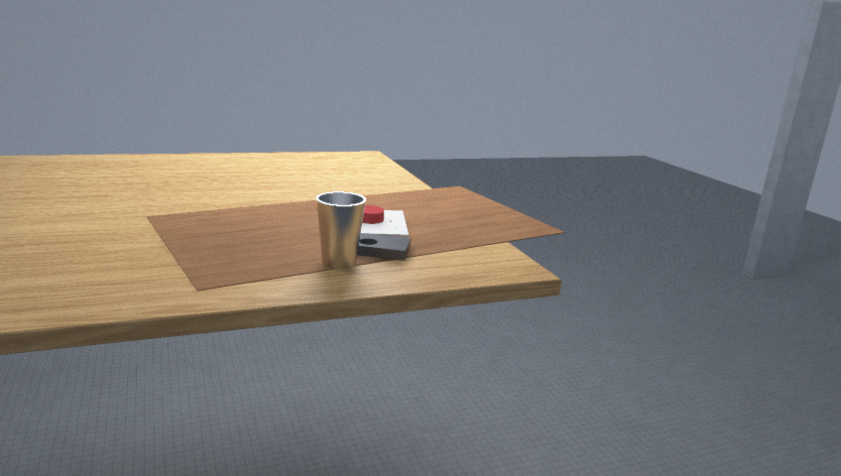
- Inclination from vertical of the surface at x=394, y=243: 90 degrees
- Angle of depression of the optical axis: 19 degrees
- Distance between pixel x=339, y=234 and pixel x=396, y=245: 12 cm
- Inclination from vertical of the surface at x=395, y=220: 90 degrees
